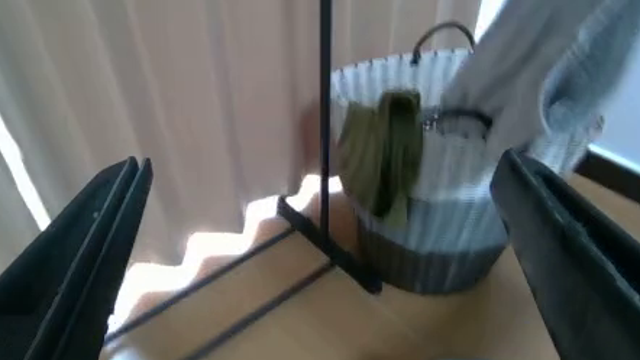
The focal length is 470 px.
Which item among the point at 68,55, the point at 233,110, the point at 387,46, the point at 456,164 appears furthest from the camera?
the point at 387,46

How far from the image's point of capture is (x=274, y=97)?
1.148m

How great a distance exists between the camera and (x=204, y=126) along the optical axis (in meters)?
1.036

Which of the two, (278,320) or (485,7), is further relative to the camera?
(485,7)

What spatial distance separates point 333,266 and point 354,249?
2.86 inches

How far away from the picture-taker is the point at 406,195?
913 millimetres

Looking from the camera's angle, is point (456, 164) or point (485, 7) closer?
point (456, 164)

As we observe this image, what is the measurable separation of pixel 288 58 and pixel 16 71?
1.883 ft

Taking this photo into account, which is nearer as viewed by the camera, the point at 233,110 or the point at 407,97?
the point at 407,97

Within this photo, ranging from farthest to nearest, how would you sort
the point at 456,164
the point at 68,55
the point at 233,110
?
the point at 233,110, the point at 456,164, the point at 68,55

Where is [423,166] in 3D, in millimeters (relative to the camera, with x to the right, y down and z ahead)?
(191, -25, 911)

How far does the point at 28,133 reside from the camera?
30.97 inches

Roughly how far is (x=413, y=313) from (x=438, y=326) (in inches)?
2.39

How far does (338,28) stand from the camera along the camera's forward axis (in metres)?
1.170

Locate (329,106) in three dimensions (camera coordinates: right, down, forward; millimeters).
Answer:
(17, -156, 1010)

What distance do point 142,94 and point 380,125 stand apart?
1.511 ft

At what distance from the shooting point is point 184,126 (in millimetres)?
1015

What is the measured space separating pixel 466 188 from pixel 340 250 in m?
0.399

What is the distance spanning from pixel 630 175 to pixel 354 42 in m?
0.916

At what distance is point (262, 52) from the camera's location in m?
1.058

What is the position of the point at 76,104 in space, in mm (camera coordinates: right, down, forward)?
(-445, -138, 838)

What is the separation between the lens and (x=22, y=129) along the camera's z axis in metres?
0.775

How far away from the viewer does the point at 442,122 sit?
89.5 cm
